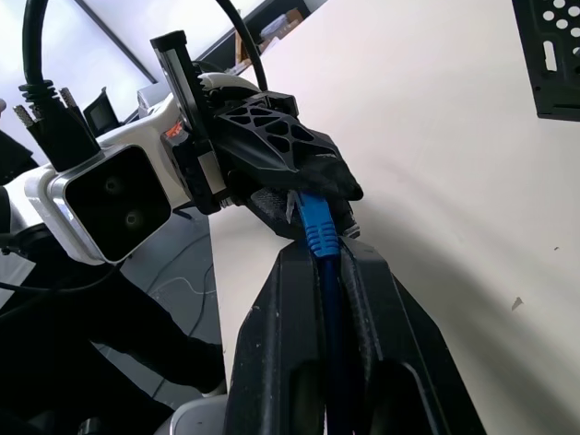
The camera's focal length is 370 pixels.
how far is the spot at pixel (544,13) from the spot at pixel (393,214) in real life
Give it in cm. Leave out the unit.
12.6
Say how far the spot at pixel (246,88) is from the spot at pixel (170,209). Give it in cm. Leave out the unit.
7.3
Ranking the spot at pixel (170,209) and the spot at pixel (421,199) by distance from the camera, which comes out farther?
spot at pixel (421,199)
The spot at pixel (544,13) and the spot at pixel (393,214): which one is nearer to the camera?
spot at pixel (544,13)
distance from camera to the spot at pixel (243,158) in cm? Leave out the unit.
12.3
